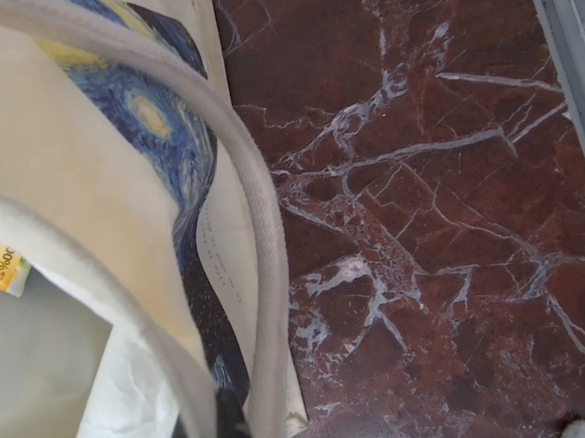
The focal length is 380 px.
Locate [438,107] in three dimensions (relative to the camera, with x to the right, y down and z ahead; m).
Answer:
(0.110, -0.083, 0.328)

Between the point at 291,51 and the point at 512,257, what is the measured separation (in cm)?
22.6

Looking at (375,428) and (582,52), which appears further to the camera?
(582,52)

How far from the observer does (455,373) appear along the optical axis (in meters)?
0.332

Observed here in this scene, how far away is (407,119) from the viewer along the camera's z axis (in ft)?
1.072

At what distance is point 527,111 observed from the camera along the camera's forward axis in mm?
330

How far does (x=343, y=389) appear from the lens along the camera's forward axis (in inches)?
12.95

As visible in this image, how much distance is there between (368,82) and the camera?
0.325m

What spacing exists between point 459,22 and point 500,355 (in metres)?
0.240

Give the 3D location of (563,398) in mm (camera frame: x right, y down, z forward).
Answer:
(187, 118, 335)

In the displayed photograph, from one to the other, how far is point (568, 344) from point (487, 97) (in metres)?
0.178

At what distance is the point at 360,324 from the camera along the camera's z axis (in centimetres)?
32.8

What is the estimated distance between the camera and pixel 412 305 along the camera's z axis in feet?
1.081

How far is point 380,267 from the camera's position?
32.8 cm

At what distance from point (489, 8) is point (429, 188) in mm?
139

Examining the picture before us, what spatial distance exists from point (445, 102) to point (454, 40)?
0.153 feet

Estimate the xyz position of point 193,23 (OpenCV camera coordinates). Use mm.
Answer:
(-86, -158, 310)

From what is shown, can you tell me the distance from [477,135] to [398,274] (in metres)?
0.117

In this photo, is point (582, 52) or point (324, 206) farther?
point (582, 52)

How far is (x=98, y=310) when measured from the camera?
75 mm
